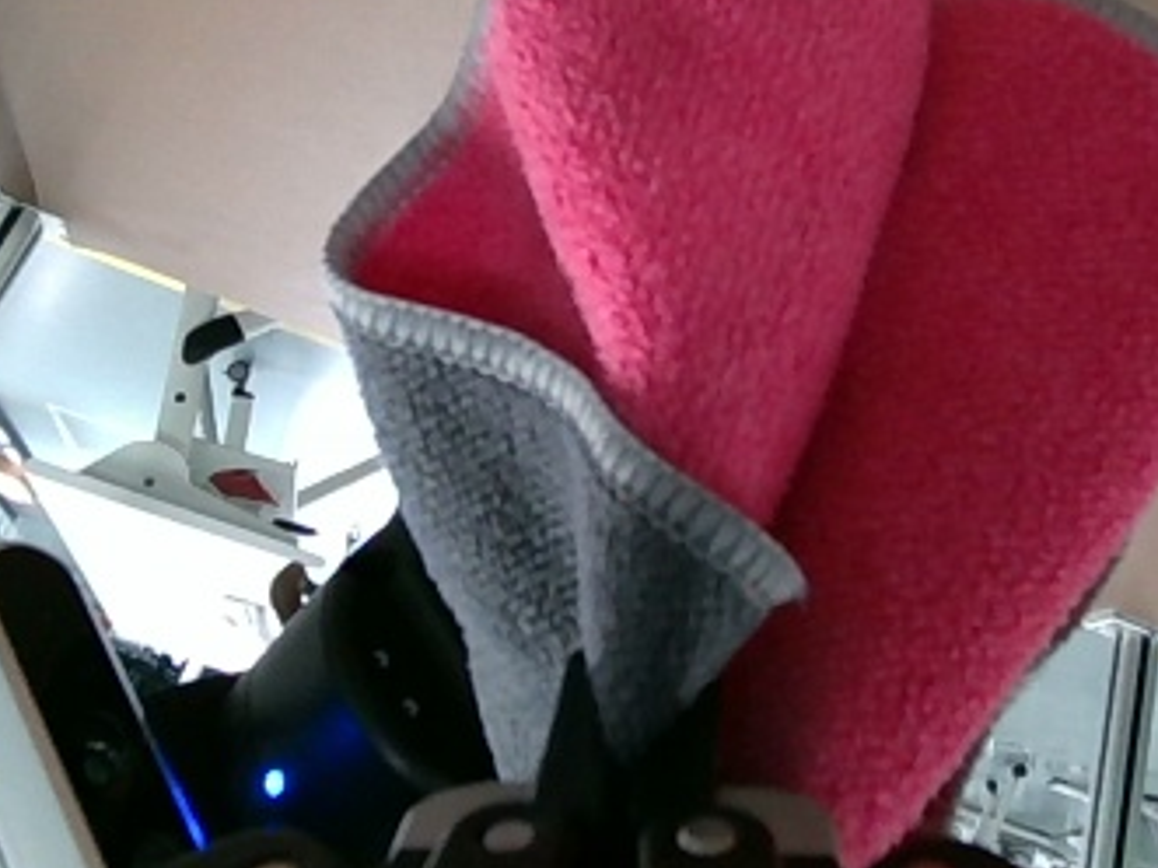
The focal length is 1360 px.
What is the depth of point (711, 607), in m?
0.150
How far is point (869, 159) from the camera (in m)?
0.175
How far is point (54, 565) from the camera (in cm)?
28.0
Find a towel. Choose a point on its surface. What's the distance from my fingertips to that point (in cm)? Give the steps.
Where the fingertips would meet: pixel (650, 733), depth ≈ 16.4 cm
Towel: pixel (788, 267), depth ≈ 16.3 cm
Forward = object depth − fingertip depth = 16.3 − 16.4 = -0.1 cm
Right of the fingertips ≈ 1.7 cm
Down from the fingertips ≈ -5.6 cm
Distance = √(forward² + right² + down²) = √((-0.1)² + 1.7² + (-5.6)²) = 5.9 cm
